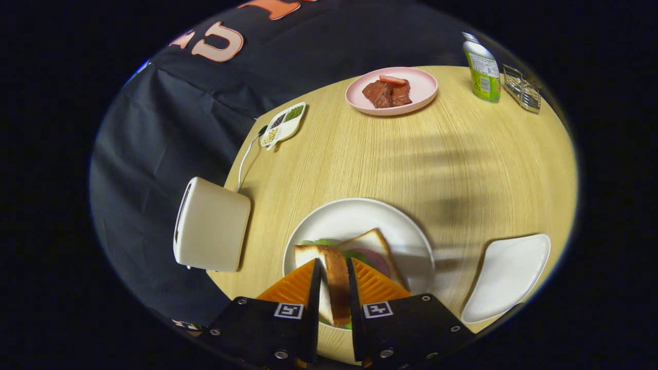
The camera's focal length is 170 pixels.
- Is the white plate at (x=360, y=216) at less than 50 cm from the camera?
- Yes.
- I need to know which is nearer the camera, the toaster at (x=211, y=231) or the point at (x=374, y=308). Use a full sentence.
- Of the two, the toaster at (x=211, y=231) and the point at (x=374, y=308), the one nearest the camera is the point at (x=374, y=308).
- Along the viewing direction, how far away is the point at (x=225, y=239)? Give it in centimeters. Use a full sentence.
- The range from the camera to the point at (x=225, y=239) is 28.6 cm.
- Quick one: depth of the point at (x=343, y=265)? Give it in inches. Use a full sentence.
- Seen from the camera, the point at (x=343, y=265) lies at a depth of 5.0 in.
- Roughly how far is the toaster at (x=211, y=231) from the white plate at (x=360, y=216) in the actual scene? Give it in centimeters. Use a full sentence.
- The estimated distance from the white plate at (x=360, y=216) to the toaster at (x=211, y=231) is 28.3 cm.
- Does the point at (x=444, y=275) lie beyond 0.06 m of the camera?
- Yes.
